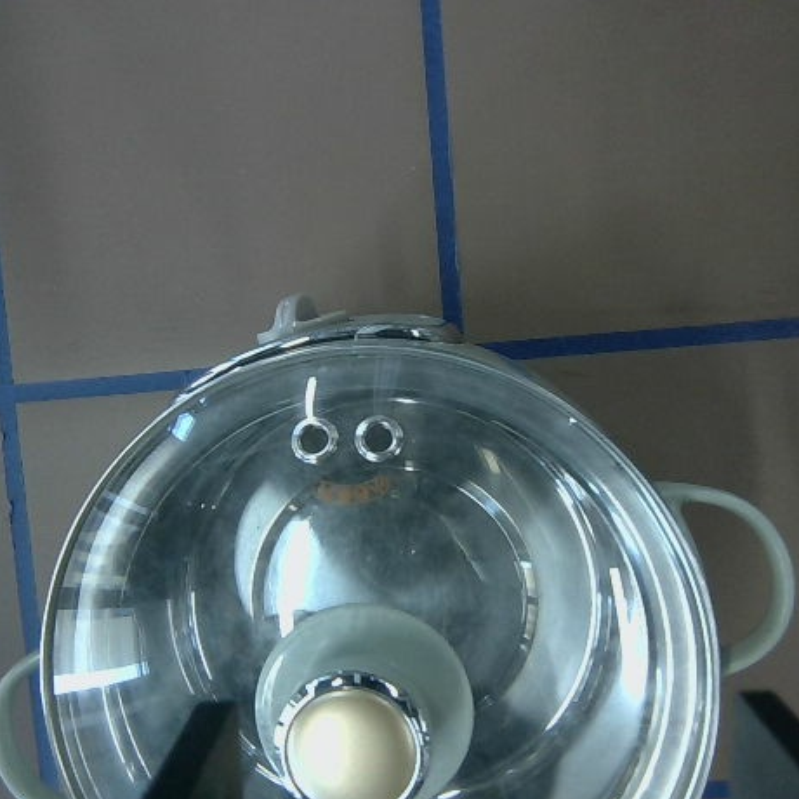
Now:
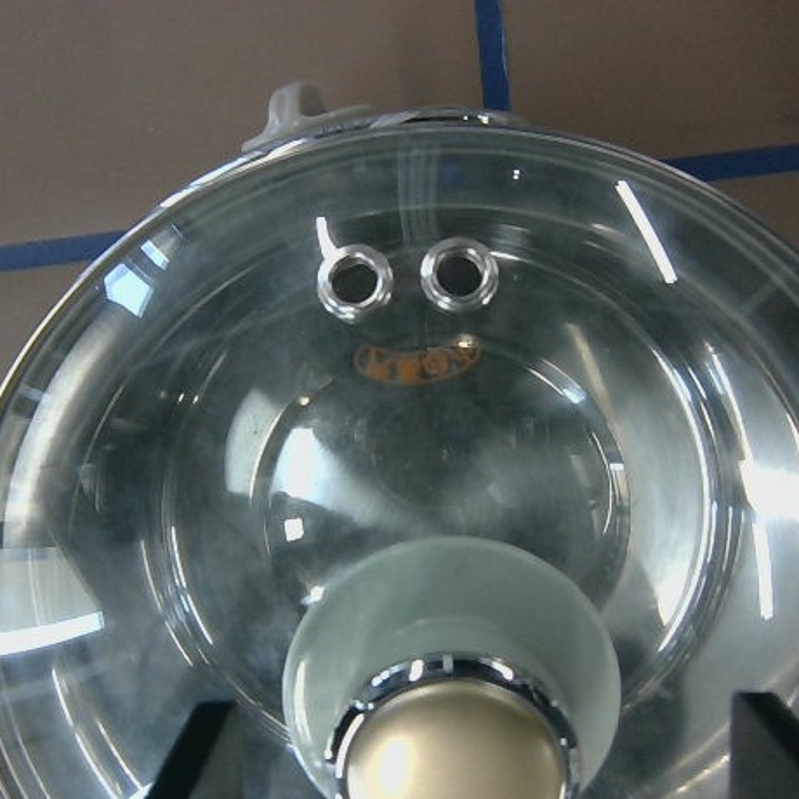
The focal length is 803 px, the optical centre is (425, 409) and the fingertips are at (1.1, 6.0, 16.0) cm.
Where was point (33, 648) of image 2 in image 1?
[94, 687]
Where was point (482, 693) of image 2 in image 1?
[377, 700]
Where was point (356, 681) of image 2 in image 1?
[300, 685]
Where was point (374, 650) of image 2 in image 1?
[313, 669]
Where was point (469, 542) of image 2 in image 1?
[379, 609]
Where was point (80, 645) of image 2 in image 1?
[126, 687]
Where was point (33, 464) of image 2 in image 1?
[103, 546]
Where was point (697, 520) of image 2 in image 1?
[587, 609]
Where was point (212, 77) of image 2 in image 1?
[243, 269]
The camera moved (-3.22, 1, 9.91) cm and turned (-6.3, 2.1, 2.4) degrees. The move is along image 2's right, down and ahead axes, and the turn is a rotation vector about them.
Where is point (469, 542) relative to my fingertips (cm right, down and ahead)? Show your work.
Same point in image 1: (379, 609)
Lens distortion: small
Without the rotation = (379, 609) rotated by (6.3, -2.1, -2.4) degrees = (357, 520)
Shift in x = 357 − 469 = -112 px
Pixels from centre = 357 − 425 = -68 px
Depth = (focal length × move right − pixels from centre × move ahead) / shift = (803 × (-3.22) − (-68) × 9.91) / (-112) = (-2585.66 − (-673.88)) / (-112) = -1911.78 / (-112) = 17.1 cm
Right of the camera = (x − centre x) × depth / focal length = (469 − 425) × 17.1 / 803 = 0.9 cm
Down from the camera = (y − centre y) × depth / focal length = (542 − 409) × 17.1 / 803 = 2.8 cm
From the fingertips = (right, down, depth) − fingertips = (0.9, 2.8, 17.1) − (1.1, 6.0, 16.0) = (-0.2, -3.2, 1.1) cm
Would the fingertips close on that exact spot? no
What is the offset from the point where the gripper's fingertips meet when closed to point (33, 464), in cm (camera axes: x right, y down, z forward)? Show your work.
Same point in image 1: (103, 546)
Lens distortion: small
Without the rotation = (103, 546) rotated by (6.3, -2.1, -2.4) degrees = (77, 472)
Shift in x = 77 − 33 = 44 px
Pixels from centre = 77 − 425 = -348 px
Depth = (focal length × move right − pixels from centre × move ahead) / shift = (803 × (-3.22) − (-348) × 9.91) / 44 = (-2585.66 − (-3448.68)) / 44 = 863.02 / 44 = 19.6 cm
Right of the camera = (x − centre x) × depth / focal length = (33 − 425) × 19.6 / 803 = -9.6 cm
Down from the camera = (y − centre y) × depth / focal length = (464 − 409) × 19.6 / 803 = 1.3 cm
From the fingertips = (right, down, depth) − fingertips = (-9.6, 1.3, 19.6) − (1.1, 6.0, 16.0) = (-10.7, -4.7, 3.6) cm
Would the fingertips close on that exact spot? no
